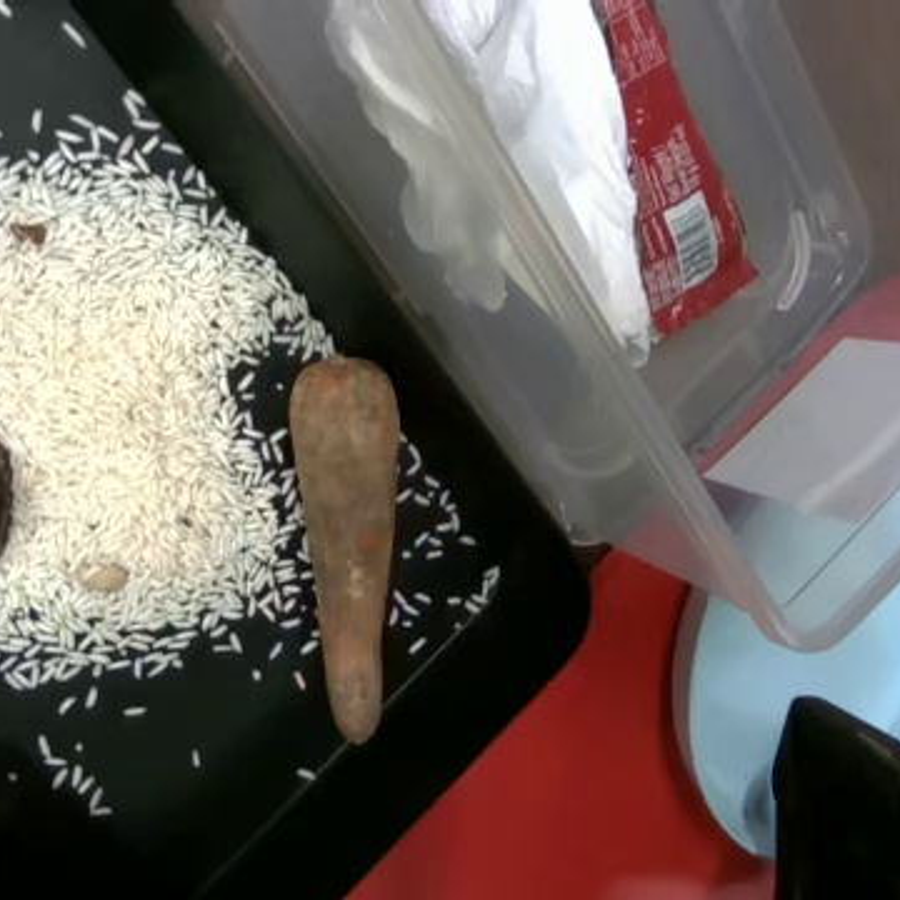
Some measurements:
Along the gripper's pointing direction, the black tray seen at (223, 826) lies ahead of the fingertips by 11.1cm.
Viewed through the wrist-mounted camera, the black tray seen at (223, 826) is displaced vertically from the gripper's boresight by 15.2cm down.
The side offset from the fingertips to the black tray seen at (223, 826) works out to 5.3cm left.
